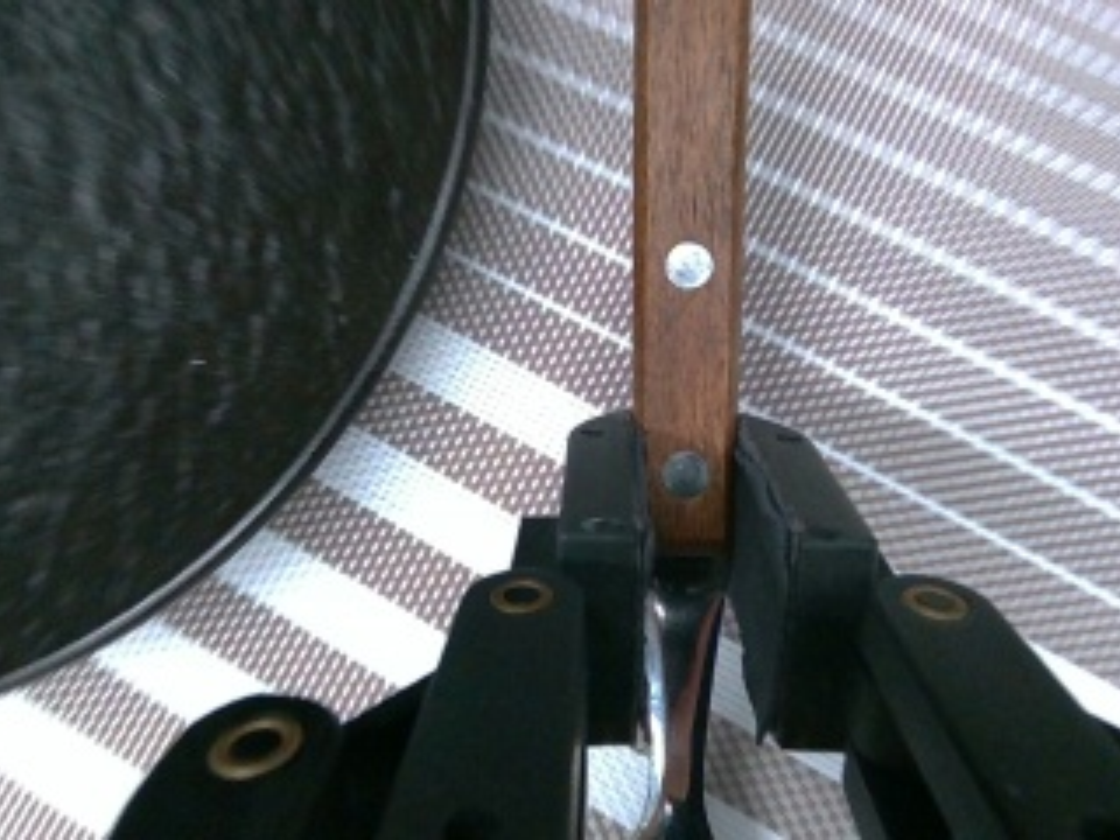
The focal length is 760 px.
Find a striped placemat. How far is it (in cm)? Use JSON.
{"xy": [1002, 316], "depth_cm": 13.0}
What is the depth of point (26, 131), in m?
0.139
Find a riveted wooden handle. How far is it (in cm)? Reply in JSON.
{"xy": [691, 211], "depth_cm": 8.4}
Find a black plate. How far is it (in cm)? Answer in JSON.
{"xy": [131, 316], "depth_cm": 12.9}
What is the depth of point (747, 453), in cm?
9.0
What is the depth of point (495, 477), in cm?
13.3
